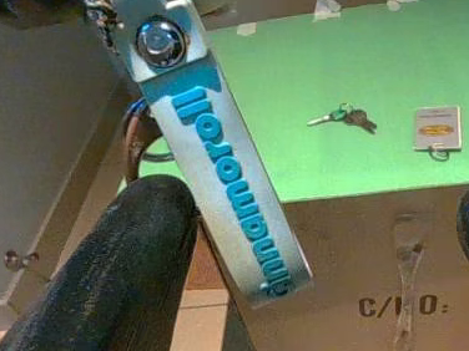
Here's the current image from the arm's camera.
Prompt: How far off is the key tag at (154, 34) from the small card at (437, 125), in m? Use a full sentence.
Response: A string stretched from the small card at (437, 125) to the key tag at (154, 34) would measure 0.522 metres.

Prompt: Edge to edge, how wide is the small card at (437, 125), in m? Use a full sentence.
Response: The span of the small card at (437, 125) from edge to edge is 0.050 metres.

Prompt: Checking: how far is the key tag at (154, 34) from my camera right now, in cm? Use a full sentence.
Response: The distance from the camera to the key tag at (154, 34) is 7.9 centimetres.

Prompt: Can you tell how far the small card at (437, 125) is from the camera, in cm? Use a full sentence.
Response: In camera coordinates, the small card at (437, 125) has a depth of 56.8 centimetres.

